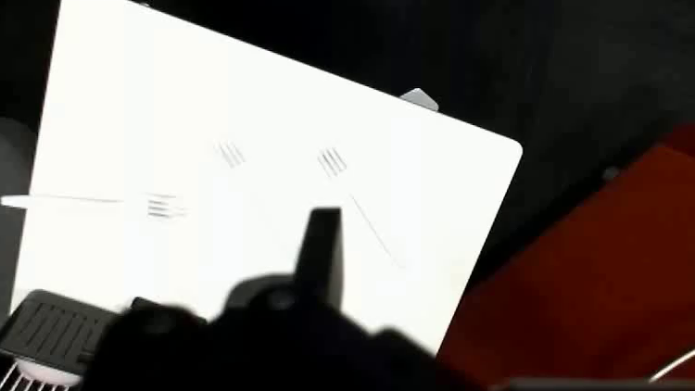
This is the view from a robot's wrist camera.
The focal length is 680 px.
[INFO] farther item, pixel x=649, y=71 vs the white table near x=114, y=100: pixel x=649, y=71
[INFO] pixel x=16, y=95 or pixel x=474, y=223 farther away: pixel x=16, y=95
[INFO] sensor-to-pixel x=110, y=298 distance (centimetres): 68.6
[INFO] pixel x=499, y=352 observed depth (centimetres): 119.0
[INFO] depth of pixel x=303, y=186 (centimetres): 67.7
